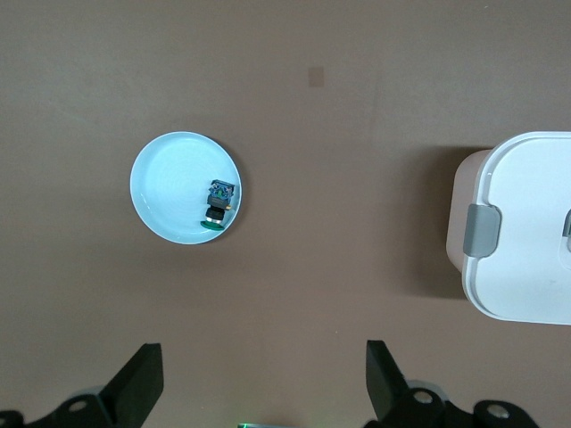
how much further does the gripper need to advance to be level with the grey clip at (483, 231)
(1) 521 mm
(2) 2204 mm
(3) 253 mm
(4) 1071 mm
(3)
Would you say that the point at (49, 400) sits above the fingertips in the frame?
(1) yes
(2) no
(2)
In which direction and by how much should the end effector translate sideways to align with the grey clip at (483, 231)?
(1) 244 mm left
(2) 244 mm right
(2)
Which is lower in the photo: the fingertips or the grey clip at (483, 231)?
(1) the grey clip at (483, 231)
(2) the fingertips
(2)
